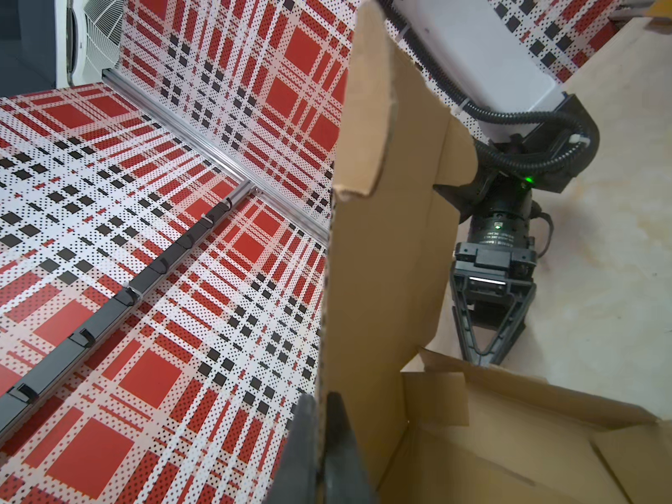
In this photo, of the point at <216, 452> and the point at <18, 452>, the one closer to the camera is the point at <18, 452>.
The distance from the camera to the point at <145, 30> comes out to 28.0in.
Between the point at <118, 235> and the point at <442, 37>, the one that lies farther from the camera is the point at <118, 235>.
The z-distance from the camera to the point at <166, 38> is 28.0in.
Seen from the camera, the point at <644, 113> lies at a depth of 14.5in.
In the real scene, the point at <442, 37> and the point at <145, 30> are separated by 32.3in, point to point.
